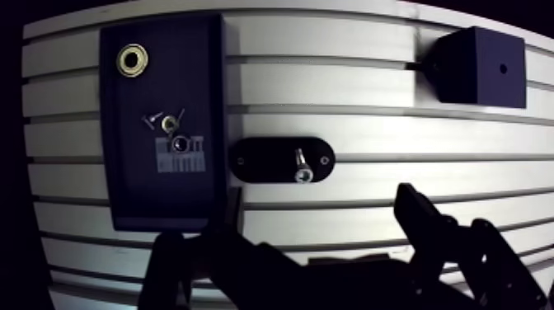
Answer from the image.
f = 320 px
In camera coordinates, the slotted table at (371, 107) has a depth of 0.317 meters.
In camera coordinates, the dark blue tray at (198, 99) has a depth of 0.303 meters.
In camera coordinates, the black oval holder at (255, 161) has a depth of 0.306 meters.
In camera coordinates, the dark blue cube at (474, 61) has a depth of 0.236 meters.
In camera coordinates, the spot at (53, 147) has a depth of 0.316 meters.
